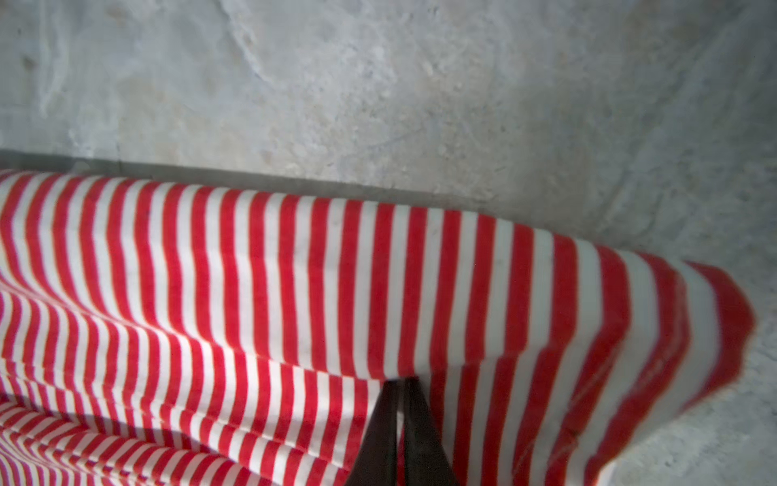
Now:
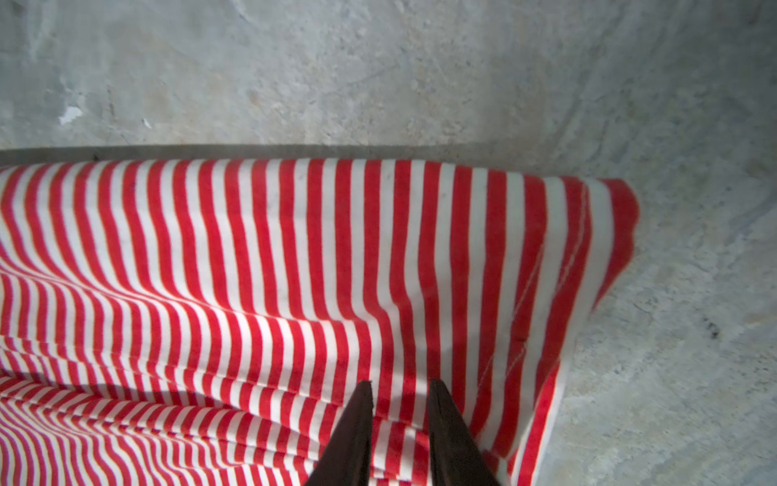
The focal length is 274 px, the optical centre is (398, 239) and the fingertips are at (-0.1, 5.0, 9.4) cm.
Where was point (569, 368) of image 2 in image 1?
[617, 463]
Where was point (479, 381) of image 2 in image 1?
[515, 465]
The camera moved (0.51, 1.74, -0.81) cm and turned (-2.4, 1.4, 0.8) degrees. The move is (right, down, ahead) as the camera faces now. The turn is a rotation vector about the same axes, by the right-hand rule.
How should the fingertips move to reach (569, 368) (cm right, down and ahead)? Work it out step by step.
Same point in image 1: (617, 463)
Lens distortion: small
With the camera's turn undone = (617, 463) rotated by (2.4, -1.4, -0.8) degrees = (602, 438)
Shift in y = 438 - 368 = 70 px
Pixels from centre = 438 - 239 = 199 px
Depth = (focal length * move down - pixels from centre * move ahead) / shift = (274 * 1.74 - 199 * (-0.81)) / 70 = (476.76 - (-161.19)) / 70 = 637.95 / 70 = 9.1 cm
Right of the camera ≈ 5.7 cm
Down from the camera ≈ 4.0 cm
Offset = (right, down, depth) - fingertips = (5.7, 4.0, 9.1) - (-0.1, 5.0, 9.4) = (5.8, -1.0, -0.3) cm
Between the fingers? no
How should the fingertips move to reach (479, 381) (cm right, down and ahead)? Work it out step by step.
Same point in image 1: (515, 465)
Lens distortion: small
With the camera's turn undone = (515, 465) rotated by (2.4, -1.4, -0.8) degrees = (506, 443)
Shift in y = 443 - 381 = 62 px
Pixels from centre = 443 - 239 = 204 px
Depth = (focal length * move down - pixels from centre * move ahead) / shift = (274 * 1.74 - 204 * (-0.81)) / 62 = (476.76 - (-165.24)) / 62 = 642 / 62 = 10.4 cm
Right of the camera ≈ 3.0 cm
Down from the camera ≈ 5.1 cm
Offset = (right, down, depth) - fingertips = (3.0, 5.1, 10.4) - (-0.1, 5.0, 9.4) = (3.1, 0.1, 1.0) cm
Between the fingers? maybe
